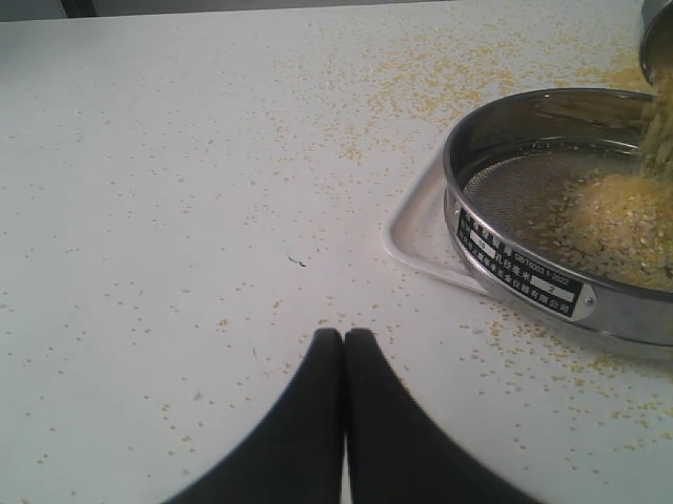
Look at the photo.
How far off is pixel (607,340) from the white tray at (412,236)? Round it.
13 centimeters
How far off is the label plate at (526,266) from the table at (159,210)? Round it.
25 centimeters
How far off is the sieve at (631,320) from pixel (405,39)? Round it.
41 centimeters
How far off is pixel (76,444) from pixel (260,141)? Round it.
26 centimeters
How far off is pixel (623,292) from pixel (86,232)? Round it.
32 centimeters
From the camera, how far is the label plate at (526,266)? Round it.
26 centimeters
